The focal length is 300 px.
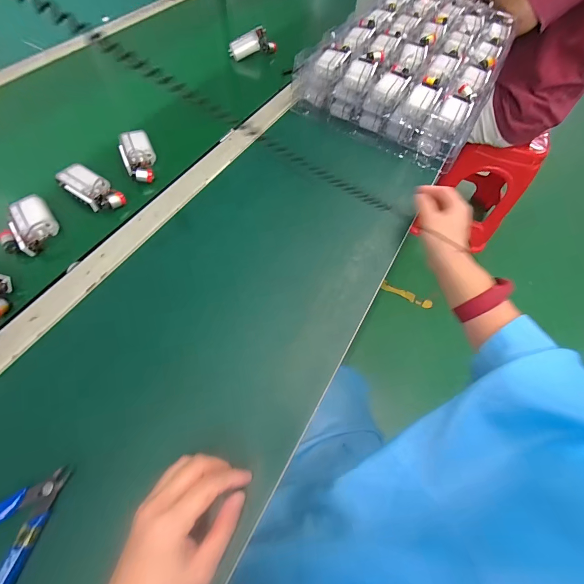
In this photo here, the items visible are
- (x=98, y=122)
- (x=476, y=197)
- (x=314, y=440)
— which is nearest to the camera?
(x=314, y=440)

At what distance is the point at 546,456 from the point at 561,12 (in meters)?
0.984

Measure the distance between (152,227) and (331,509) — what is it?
40.9cm

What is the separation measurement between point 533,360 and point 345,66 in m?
0.515

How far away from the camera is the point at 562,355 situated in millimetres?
300

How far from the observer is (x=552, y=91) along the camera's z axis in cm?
86.2

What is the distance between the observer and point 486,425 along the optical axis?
28.8 cm

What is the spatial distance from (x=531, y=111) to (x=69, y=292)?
1.266 m

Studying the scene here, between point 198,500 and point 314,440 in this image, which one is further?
point 314,440

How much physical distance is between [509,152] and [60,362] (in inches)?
53.21

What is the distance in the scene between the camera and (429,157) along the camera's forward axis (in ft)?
1.629

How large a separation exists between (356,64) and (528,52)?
2.200 feet

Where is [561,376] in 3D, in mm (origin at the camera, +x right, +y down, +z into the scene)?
(259, 81, 288)

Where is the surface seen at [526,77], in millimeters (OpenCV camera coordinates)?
(672, -614, 857)

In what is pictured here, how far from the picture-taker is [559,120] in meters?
0.926

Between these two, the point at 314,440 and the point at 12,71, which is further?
the point at 12,71

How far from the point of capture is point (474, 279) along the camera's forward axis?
1.143 feet

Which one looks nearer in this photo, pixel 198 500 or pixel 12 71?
pixel 198 500

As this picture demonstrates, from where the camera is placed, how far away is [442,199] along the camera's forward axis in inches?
15.74

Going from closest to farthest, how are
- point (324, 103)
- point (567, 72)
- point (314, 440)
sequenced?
point (314, 440), point (324, 103), point (567, 72)

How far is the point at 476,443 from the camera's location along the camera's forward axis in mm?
285

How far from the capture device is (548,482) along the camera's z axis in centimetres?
23.1

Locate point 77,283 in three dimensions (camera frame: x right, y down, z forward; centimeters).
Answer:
(-25.7, -1.0, 35.8)
